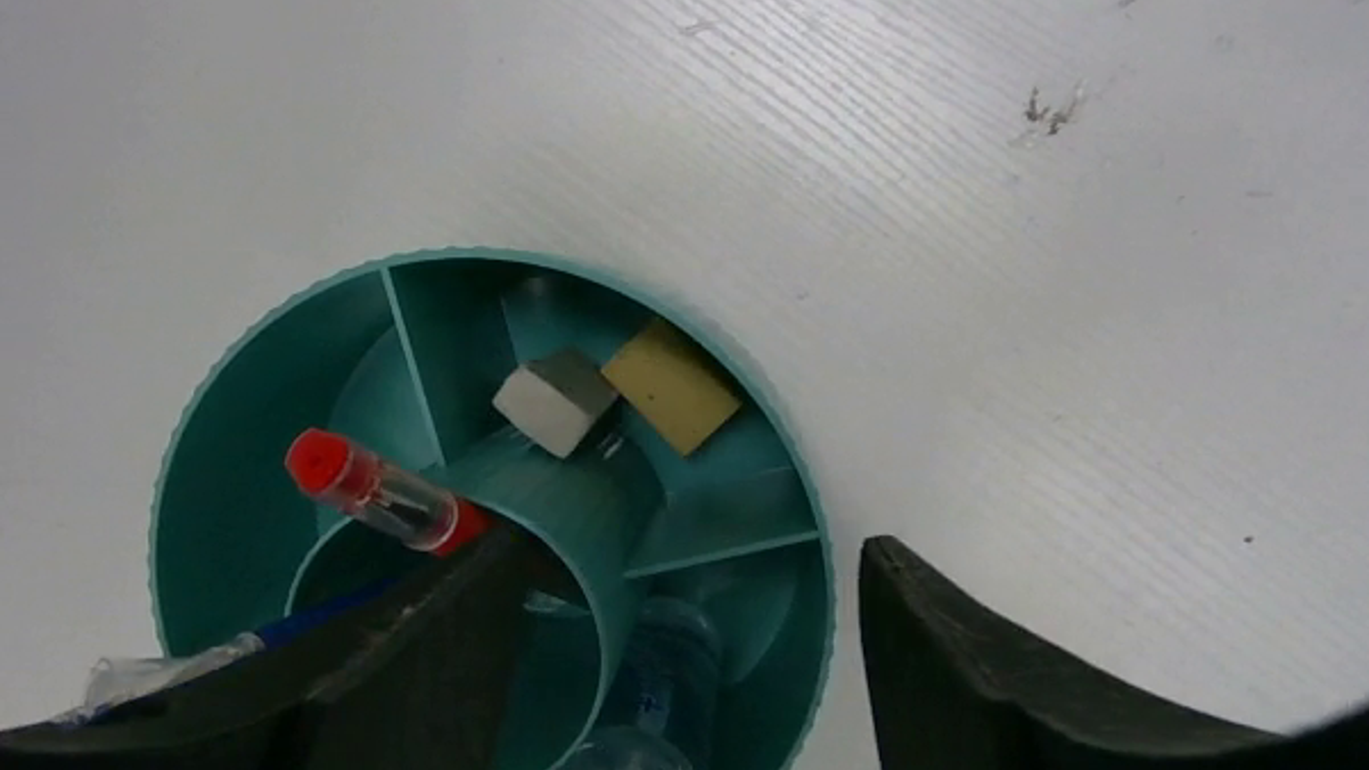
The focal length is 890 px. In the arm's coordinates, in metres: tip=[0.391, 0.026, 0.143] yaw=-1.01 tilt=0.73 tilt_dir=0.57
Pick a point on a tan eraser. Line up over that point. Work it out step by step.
Tan eraser: pixel (670, 386)
Spot straight below the gripper: (704, 450)
Gap right in the picture ≈ -0.008 m
Gap up in the picture ≈ 0.021 m
Picture right, in the arm's axes = (cos(yaw), sin(yaw)) = (cos(-1.01), sin(-1.01)) = (0.532, -0.847)
Picture up, in the arm's axes = (-sin(yaw), cos(yaw)) = (0.847, 0.532)
Move = gap right · picture right + gap up · picture up = -0.008 · (0.532, -0.847) + 0.021 · (0.847, 0.532) = (0.014, 0.018) m
Target = tip + move = (0.391, 0.026) + (0.014, 0.018) = (0.405, 0.044) m
Length of the move = √(0.014² + 0.018²) = 0.023 m
Lined up to begin with (within 0.02 m)? 0.023 ≥ 0.02, so no
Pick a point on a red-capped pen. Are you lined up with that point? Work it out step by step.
Red-capped pen: pixel (376, 493)
Spot straight below the gripper: (704, 450)
Gap right in the picture ≈ -0.043 m
Gap up in the picture ≈ 0.014 m, after correcting for the viewing angle (in raw pixels, the point is below the landing spot)
Picture right, in the arm's axes = (cos(yaw), sin(yaw)) = (cos(-1.01), sin(-1.01)) = (0.532, -0.847)
Picture up, in the arm's axes = (-sin(yaw), cos(yaw)) = (0.847, 0.532)
Move = gap right · picture right + gap up · picture up = -0.043 · (0.532, -0.847) + 0.014 · (0.847, 0.532) = (-0.011, 0.044) m
Target = tip + move = (0.391, 0.026) + (-0.011, 0.044) = (0.380, 0.070) m
Length of the move = √((-0.011)² + 0.044²) = 0.045 m
Lined up (within 0.02 m)? 0.045 ≥ 0.02, so no
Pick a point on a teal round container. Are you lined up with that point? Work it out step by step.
Teal round container: pixel (222, 392)
Spot straight below the gripper: (704, 450)
Gap right in the picture ≈ -0.101 m
Gap up in the picture ≈ 0.022 m
Picture right, in the arm's axes = (cos(yaw), sin(yaw)) = (cos(-1.01), sin(-1.01)) = (0.532, -0.847)
Picture up, in the arm's axes = (-sin(yaw), cos(yaw)) = (0.847, 0.532)
Move = gap right · picture right + gap up · picture up = -0.101 · (0.532, -0.847) + 0.022 · (0.847, 0.532) = (-0.035, 0.097) m
Target = tip + move = (0.391, 0.026) + (-0.035, 0.097) = (0.356, 0.123) m
Length of the move = √((-0.035)² + 0.097²) = 0.103 m
Lined up (within 0.02 m)? 0.103 ≥ 0.02, so no
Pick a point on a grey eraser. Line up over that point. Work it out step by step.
Grey eraser: pixel (554, 402)
Spot straight below the gripper: (704, 450)
Gap right in the picture ≈ -0.031 m
Gap up in the picture ≈ 0.020 m
Picture right, in the arm's axes = (cos(yaw), sin(yaw)) = (cos(-1.01), sin(-1.01)) = (0.532, -0.847)
Picture up, in the arm's axes = (-sin(yaw), cos(yaw)) = (0.847, 0.532)
Move = gap right · picture right + gap up · picture up = -0.031 · (0.532, -0.847) + 0.020 · (0.847, 0.532) = (0.000, 0.037) m
Target = tip + move = (0.391, 0.026) + (0.000, 0.037) = (0.391, 0.063) m
Length of the move = √(0.000² + 0.037²) = 0.037 m
Lined up to begin with (within 0.02 m)? 0.037 ≥ 0.02, so no
